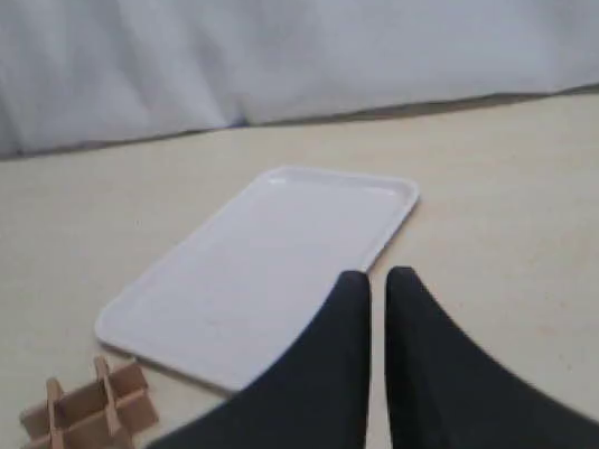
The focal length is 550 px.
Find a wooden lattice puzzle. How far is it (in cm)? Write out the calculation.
Position in the image: (77, 423)
Edges: (26, 428), (149, 399)
Span in the image = sqrt((149 - 26)^2 + (428 - 399)^2) = 126 px
Real span ≈ 8.7 cm
Distance from the camera = focal length * real span / span in the image = 550 * 8.7 / 126 = 38.0 cm
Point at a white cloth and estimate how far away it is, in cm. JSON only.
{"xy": [137, 35], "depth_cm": 70.8}
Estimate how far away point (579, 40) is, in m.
0.622
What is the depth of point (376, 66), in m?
0.677
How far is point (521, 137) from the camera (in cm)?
59.9
